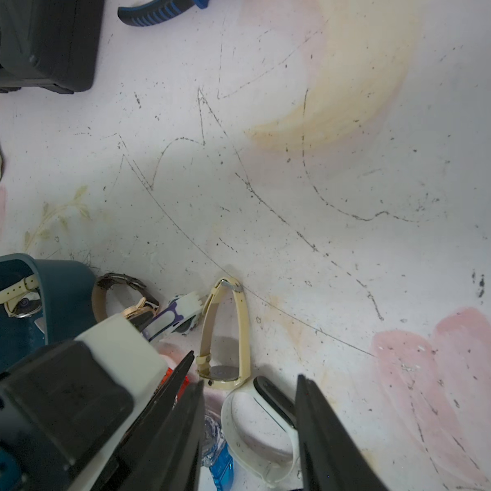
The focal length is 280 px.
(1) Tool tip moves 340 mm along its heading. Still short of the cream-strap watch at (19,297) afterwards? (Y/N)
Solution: N.
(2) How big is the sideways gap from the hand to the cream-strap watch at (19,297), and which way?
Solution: 262 mm left.
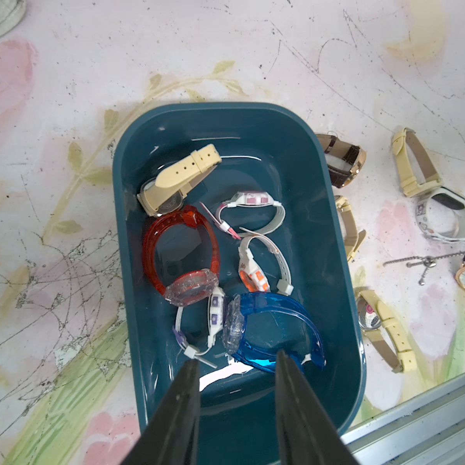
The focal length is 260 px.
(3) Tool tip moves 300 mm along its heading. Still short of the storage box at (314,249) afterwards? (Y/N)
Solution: N.
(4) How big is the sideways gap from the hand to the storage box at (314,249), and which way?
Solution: 69 mm right.
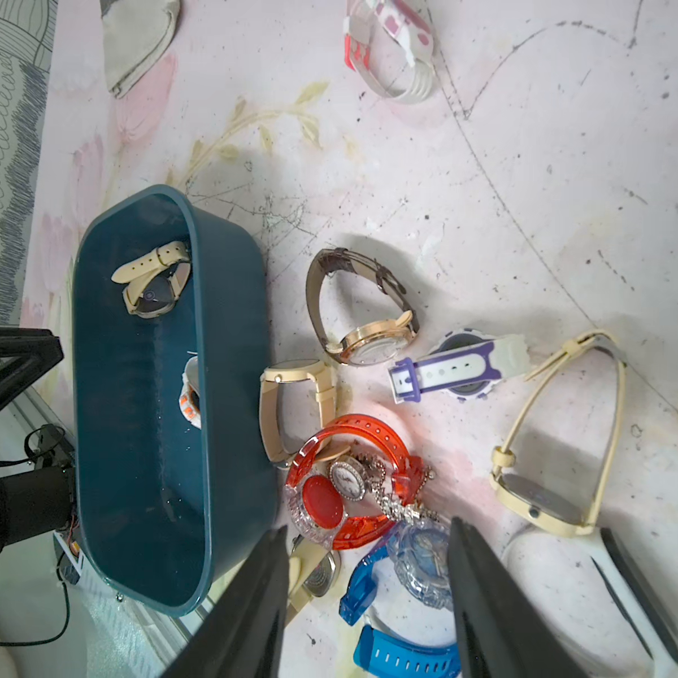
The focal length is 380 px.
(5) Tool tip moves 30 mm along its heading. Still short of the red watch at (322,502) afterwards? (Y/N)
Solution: Y.
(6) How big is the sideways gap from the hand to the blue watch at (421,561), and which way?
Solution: 26 mm right.
